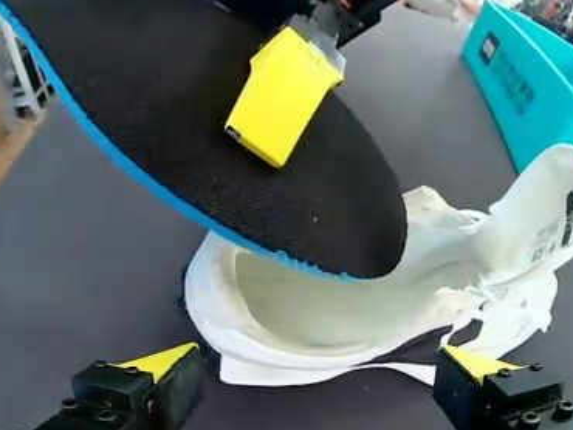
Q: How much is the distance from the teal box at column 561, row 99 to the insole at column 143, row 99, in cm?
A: 42 cm
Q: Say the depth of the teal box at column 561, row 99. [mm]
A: 263 mm
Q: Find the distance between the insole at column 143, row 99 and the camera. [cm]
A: 7 cm
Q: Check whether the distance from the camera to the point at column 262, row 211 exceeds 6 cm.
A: yes
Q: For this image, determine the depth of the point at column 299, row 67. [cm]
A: 9 cm
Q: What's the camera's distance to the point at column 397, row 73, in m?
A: 0.45 m
